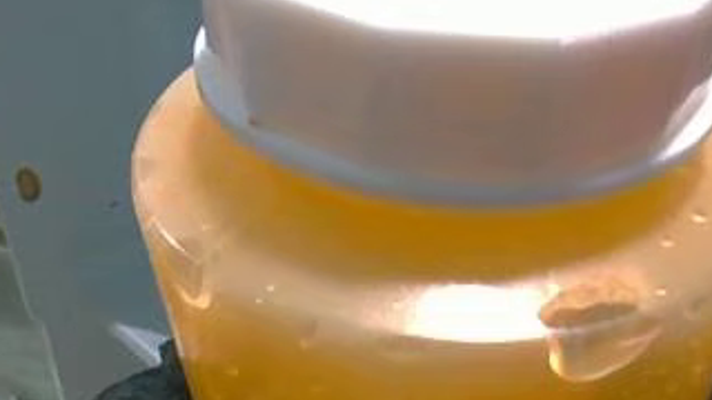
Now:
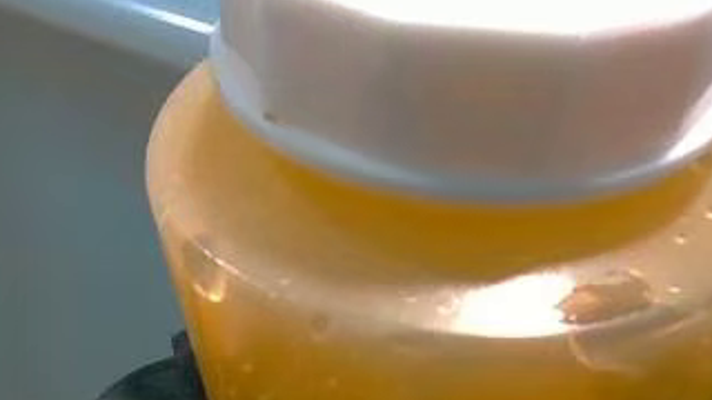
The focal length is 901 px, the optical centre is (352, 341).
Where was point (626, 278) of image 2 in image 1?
moved
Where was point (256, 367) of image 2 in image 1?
moved
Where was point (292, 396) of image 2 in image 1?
moved
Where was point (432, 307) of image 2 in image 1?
moved
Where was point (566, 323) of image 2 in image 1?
moved
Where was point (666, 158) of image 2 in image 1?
on the gripper
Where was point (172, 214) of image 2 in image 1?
on the gripper
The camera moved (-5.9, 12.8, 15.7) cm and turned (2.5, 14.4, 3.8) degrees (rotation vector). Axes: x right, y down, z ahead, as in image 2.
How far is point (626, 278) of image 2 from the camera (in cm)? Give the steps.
Match in image 1: it moved, so can't triangulate
Depth by eye ~ 5.8 cm
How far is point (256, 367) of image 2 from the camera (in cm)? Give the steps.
Match in image 1: it moved, so can't triangulate
Depth by eye ~ 6.3 cm
